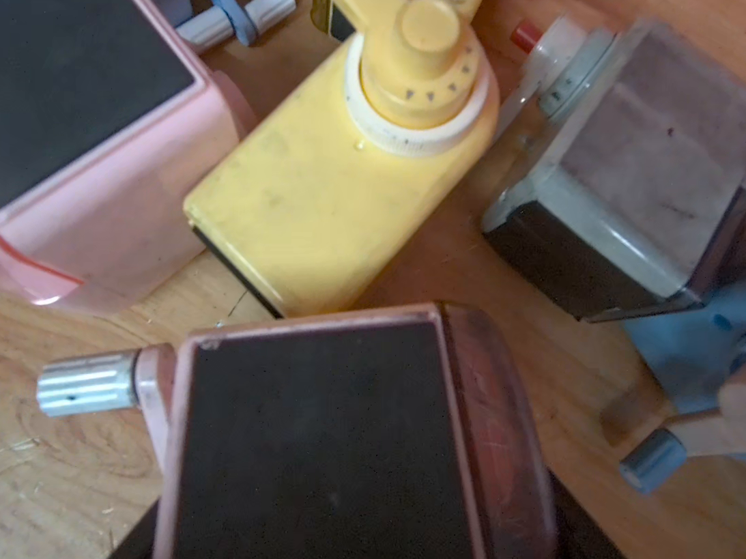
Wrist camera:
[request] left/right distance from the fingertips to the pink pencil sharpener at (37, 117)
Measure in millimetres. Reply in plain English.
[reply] With respect to the gripper tips, the lateral displacement of the pink pencil sharpener at (37, 117) is 69 millimetres left.
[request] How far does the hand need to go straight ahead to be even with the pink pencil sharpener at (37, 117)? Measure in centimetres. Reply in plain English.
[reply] The fingertips would come level with the pink pencil sharpener at (37, 117) after a forward move of 3.1 centimetres.
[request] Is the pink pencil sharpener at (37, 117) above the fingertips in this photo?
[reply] Yes.
